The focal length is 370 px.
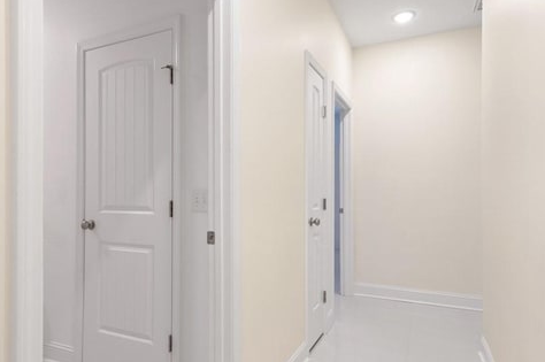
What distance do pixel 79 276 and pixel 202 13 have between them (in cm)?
171

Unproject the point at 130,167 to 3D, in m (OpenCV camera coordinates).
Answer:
(-0.83, -0.08, 2.10)

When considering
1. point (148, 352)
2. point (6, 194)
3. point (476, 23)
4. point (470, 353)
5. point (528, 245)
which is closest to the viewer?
point (6, 194)

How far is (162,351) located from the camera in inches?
78.1

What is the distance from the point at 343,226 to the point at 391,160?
89 cm

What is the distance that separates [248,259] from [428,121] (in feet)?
9.58

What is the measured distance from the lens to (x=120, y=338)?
211 cm

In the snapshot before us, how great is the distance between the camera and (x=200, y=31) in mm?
1909

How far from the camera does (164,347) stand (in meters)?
1.98

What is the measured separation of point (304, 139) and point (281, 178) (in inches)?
19.8

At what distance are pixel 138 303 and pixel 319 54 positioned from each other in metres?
2.19

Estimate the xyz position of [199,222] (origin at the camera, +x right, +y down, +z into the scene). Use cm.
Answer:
(-38, 22, 190)

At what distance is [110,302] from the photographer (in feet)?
7.03

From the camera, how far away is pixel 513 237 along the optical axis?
182 centimetres

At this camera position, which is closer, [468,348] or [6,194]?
[6,194]

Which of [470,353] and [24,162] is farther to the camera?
[470,353]

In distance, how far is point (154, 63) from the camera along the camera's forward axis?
6.70ft

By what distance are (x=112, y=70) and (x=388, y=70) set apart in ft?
9.69

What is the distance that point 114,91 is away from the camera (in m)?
2.17

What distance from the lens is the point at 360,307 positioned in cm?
365

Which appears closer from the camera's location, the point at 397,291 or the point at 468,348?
the point at 468,348

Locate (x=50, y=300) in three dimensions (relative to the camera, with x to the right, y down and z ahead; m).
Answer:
(-1.48, 0.79, 2.36)

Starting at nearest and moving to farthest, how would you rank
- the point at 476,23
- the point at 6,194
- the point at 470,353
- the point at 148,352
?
the point at 6,194 → the point at 148,352 → the point at 470,353 → the point at 476,23
